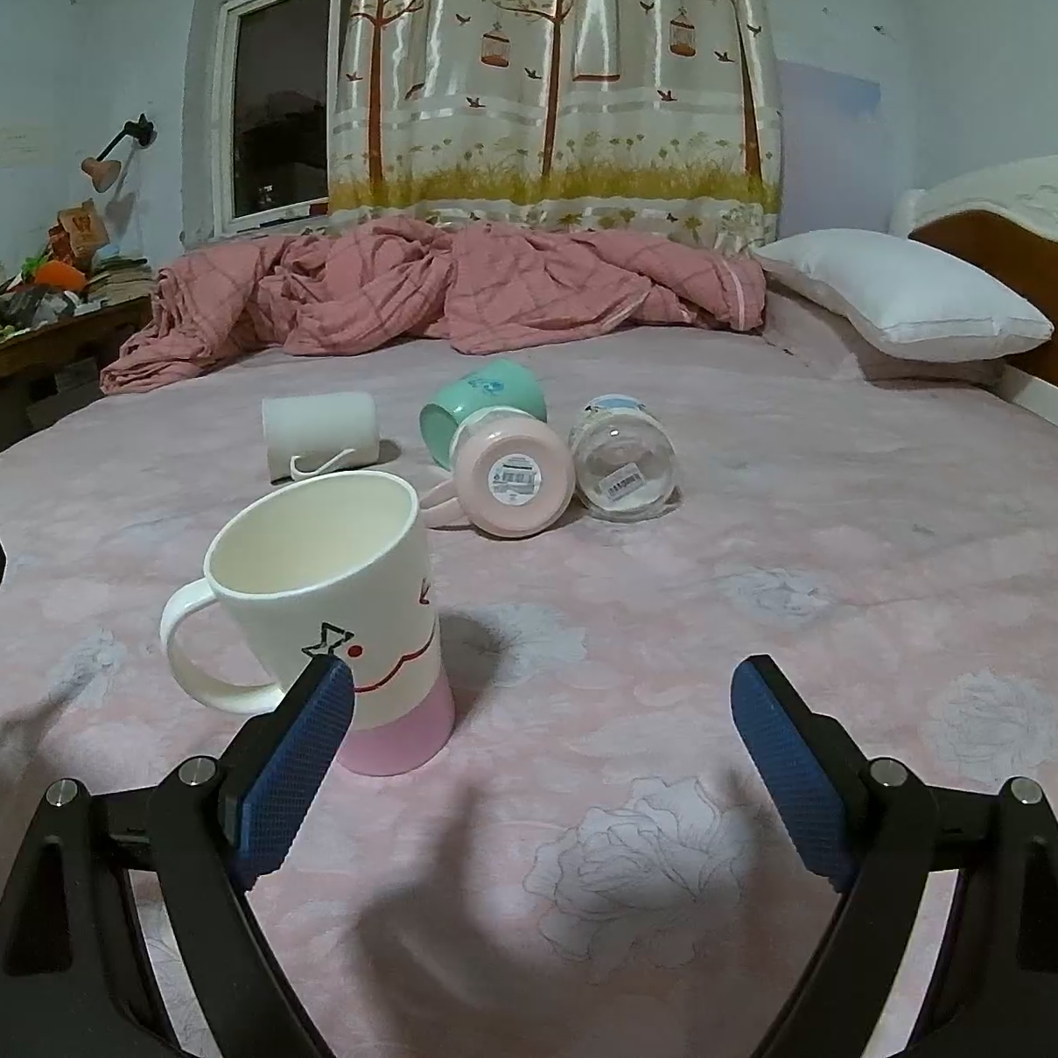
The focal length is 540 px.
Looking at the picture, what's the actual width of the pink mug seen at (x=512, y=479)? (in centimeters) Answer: About 8 cm
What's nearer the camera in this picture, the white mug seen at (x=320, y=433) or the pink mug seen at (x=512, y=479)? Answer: The pink mug
